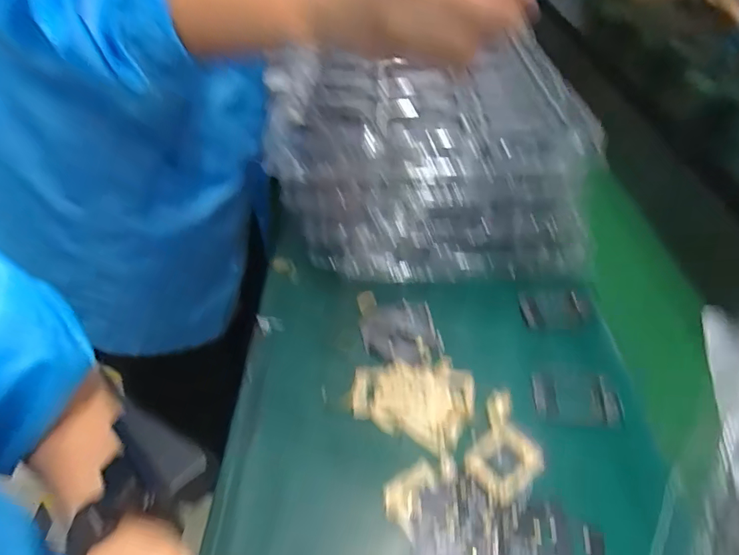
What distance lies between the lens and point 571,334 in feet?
1.46

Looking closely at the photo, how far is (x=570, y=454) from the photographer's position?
356mm

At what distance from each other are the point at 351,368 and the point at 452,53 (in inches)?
10.73

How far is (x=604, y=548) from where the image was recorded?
310 mm

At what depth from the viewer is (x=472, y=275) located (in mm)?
487

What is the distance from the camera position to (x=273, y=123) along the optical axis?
0.56m

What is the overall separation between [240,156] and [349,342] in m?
0.29

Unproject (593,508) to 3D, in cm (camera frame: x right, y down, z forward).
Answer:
(17.1, 17.6, 32.9)

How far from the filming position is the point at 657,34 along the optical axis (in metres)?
1.07

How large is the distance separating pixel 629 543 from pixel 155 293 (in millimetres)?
584

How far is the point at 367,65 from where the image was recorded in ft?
1.66

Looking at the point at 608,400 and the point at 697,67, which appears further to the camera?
the point at 697,67

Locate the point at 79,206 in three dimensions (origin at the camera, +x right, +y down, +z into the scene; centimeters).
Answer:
(-31.6, -7.8, 52.7)

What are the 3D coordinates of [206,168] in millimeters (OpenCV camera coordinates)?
(-195, -132, 572)

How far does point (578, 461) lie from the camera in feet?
1.16

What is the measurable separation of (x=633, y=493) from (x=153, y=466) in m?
0.33

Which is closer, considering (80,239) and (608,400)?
(608,400)

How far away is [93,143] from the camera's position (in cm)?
49.5

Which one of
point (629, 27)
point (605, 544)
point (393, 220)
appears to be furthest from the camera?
point (629, 27)

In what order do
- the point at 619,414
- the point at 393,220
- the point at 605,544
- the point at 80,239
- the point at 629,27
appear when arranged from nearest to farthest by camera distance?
the point at 605,544
the point at 619,414
the point at 393,220
the point at 80,239
the point at 629,27

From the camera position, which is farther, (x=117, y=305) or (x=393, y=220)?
(x=117, y=305)

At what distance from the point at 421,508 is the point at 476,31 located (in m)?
0.31

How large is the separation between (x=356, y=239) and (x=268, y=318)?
0.390 feet
